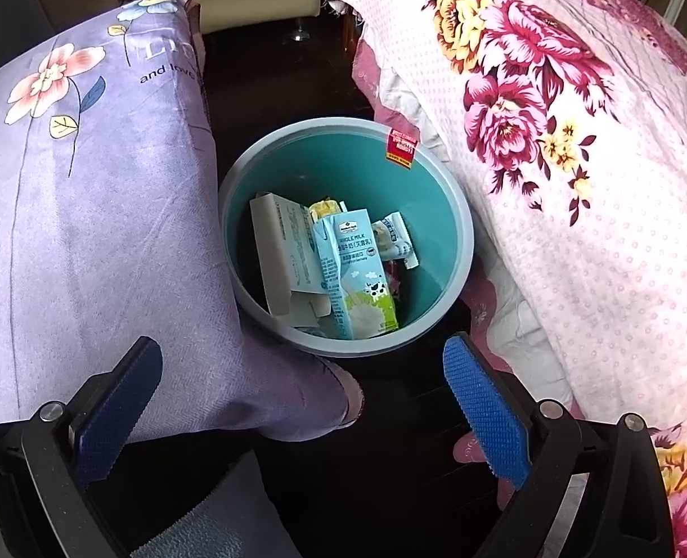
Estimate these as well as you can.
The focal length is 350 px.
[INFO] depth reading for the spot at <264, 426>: 25.0 centimeters
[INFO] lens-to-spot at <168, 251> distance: 21.0 centimeters
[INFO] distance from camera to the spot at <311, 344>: 25.3 centimeters
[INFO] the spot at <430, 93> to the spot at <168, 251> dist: 39.5 centimeters
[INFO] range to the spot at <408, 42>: 40.8 centimeters
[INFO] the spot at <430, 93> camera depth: 41.6 centimeters
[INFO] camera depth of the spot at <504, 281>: 42.0 centimeters
